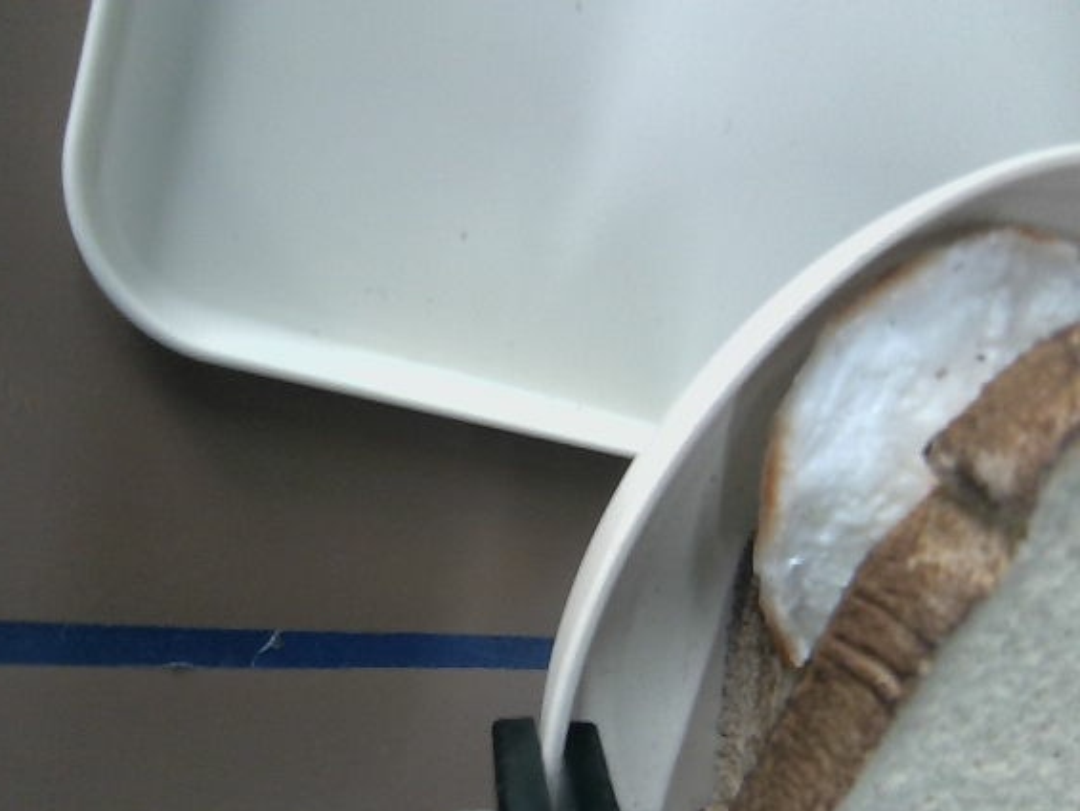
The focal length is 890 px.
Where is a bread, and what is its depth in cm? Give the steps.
Position in the image: (908, 354)
Edge pixels: (755, 568), (1028, 230)
Size in pixels = √((1028 - 755)² + (568 - 230)²) = 434 px
Actual size ≈ 7.7 cm
Depth = focal length · actual size / size in pixels = 890 · 7.7 / 434 = 15.8 cm
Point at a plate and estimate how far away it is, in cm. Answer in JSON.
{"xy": [492, 211], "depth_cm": 21.4}
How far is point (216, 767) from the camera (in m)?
0.22
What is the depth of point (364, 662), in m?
0.23
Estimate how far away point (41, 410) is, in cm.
17.9
